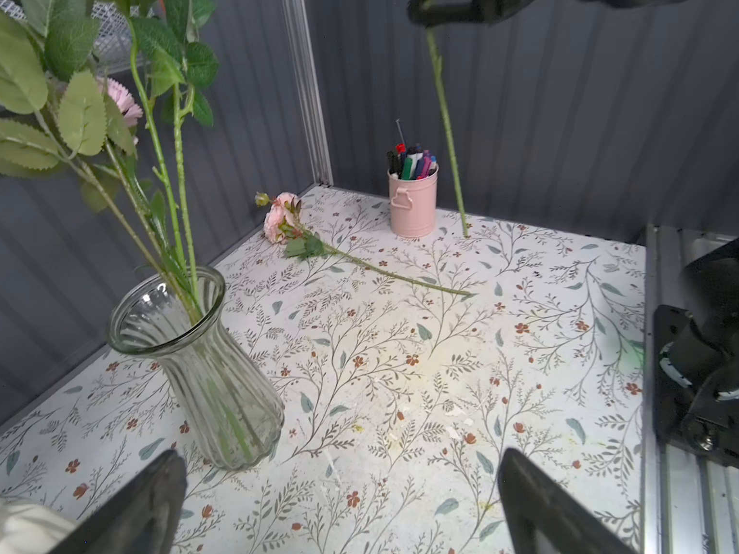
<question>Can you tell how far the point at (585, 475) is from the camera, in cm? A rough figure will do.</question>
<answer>It's roughly 35cm from the lens.</answer>
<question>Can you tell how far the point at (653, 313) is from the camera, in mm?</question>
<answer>491mm.</answer>
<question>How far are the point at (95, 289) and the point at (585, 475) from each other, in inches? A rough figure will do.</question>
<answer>I'd say 28in.</answer>
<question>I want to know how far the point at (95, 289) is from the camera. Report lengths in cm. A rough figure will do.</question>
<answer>It's 50cm away.</answer>
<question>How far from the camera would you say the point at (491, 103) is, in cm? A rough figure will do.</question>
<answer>Maybe 64cm.</answer>
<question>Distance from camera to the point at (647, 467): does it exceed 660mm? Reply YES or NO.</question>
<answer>NO.</answer>
